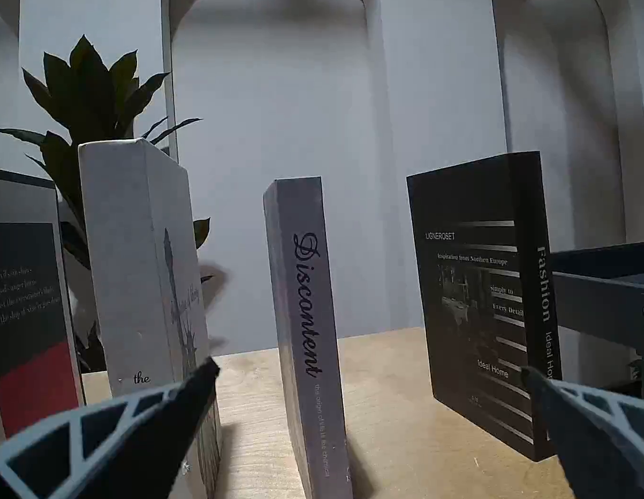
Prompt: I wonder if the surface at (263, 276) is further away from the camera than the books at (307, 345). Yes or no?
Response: Yes

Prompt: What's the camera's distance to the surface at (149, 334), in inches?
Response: Around 11.4 in

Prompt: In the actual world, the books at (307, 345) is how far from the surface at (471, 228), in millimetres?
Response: Around 181 mm

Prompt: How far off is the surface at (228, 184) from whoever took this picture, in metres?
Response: Around 1.822 m

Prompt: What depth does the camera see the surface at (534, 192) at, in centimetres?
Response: Around 33.3 cm

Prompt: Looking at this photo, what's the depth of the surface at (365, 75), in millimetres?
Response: Around 1888 mm

